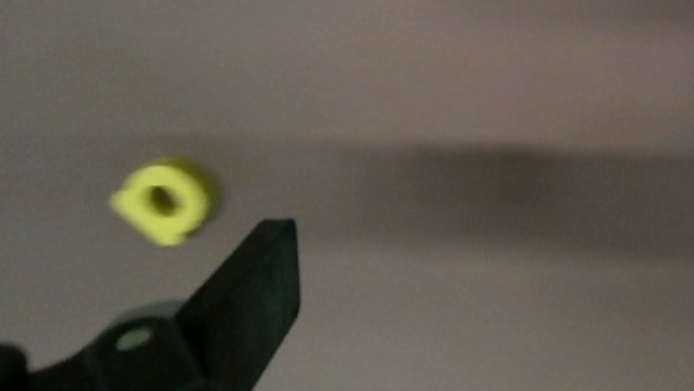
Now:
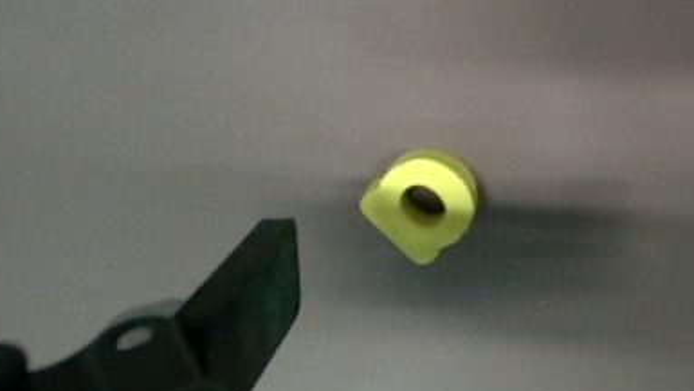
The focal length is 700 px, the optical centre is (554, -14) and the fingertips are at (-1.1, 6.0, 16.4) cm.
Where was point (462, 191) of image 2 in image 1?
[189, 189]
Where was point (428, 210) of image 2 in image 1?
[168, 204]
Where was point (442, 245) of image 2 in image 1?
[186, 230]
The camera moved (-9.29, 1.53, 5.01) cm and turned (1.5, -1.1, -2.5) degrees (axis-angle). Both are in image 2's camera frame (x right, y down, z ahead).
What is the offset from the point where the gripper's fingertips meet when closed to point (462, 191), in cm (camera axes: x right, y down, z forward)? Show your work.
Match in image 1: (189, 189)
Lens distortion: small
With the camera's turn undone = (189, 189) rotated by (-1.5, 1.1, 2.5) degrees = (194, 191)
Disparity in x = 194 - 462 = -268 px
Pixels from centre = 194 - 554 = -360 px
Depth = (focal length * move right - pixels from centre * move ahead) / disparity = (700 * (-9.29) - (-360) * 5.01) / (-268) = (-6503 - (-1803.6)) / (-268) = -4699.4 / (-268) = 17.5 cm
Right of the camera = (x - centre x) * depth / focal length = (462 - 554) * 17.5 / 700 = -2.3 cm
Down from the camera = (y - centre y) * depth / focal length = (191 - (-14)) * 17.5 / 700 = 5.1 cm
Offset = (right, down, depth) - fingertips = (-2.3, 5.1, 17.5) - (-1.1, 6.0, 16.4) = (-1.2, -0.9, 1.1) cm
Between the fingers? maybe
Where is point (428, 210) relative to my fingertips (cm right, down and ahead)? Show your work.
Match in image 1: (168, 204)
Lens distortion: small
With the camera's turn undone = (168, 204) rotated by (-1.5, 1.1, 2.5) degrees = (173, 205)
Disparity in x = 173 - 428 = -255 px
Pixels from centre = 173 - 554 = -381 px
Depth = (focal length * move right - pixels from centre * move ahead) / disparity = (700 * (-9.29) - (-381) * 5.01) / (-255) = (-6503 - (-1908.81)) / (-255) = -4594.19 / (-255) = 18.0 cm
Right of the camera = (x - centre x) * depth / focal length = (428 - 554) * 18.0 / 700 = -3.2 cm
Down from the camera = (y - centre y) * depth / focal length = (210 - (-14)) * 18.0 / 700 = 5.8 cm
Offset = (right, down, depth) - fingertips = (-3.2, 5.8, 18.0) - (-1.1, 6.0, 16.4) = (-2.1, -0.2, 1.6) cm
Between the fingers? no
